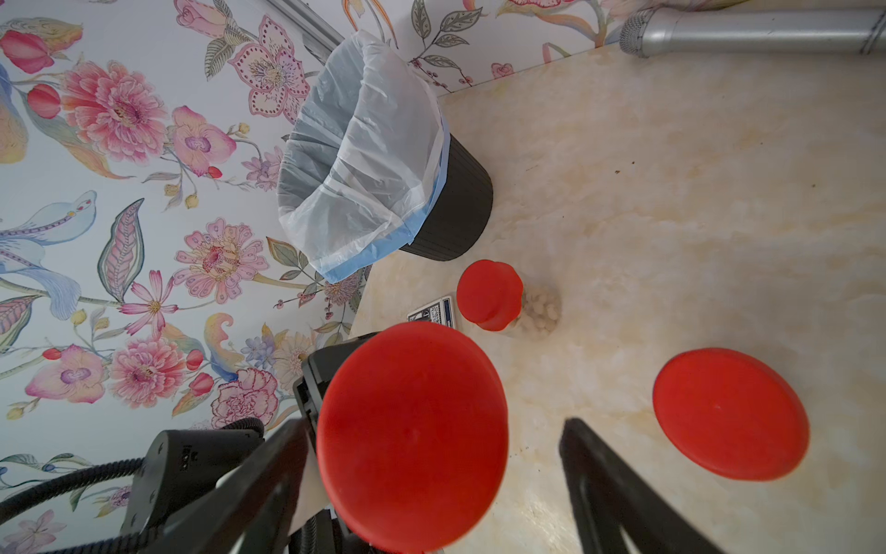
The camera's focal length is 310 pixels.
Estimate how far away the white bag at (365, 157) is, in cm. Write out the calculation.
Real size ≈ 24.2 cm
Edges: (307, 258), (415, 73)
Size in the image = √((415 − 307)² + (258 − 73)²) = 214 px
Distance = focal length × real size / size in the image = 310 × 24.2 / 214 = 35.1 cm
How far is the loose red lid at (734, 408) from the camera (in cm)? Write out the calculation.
Real size ≈ 6.6 cm
Edges: (704, 469), (759, 360)
Size in the image = √((759 − 704)² + (469 − 360)²) = 122 px
Distance = focal length × real size / size in the image = 310 × 6.6 / 122 = 16.8 cm
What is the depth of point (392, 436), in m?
0.096
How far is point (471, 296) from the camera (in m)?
0.335
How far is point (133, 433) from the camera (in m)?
0.565
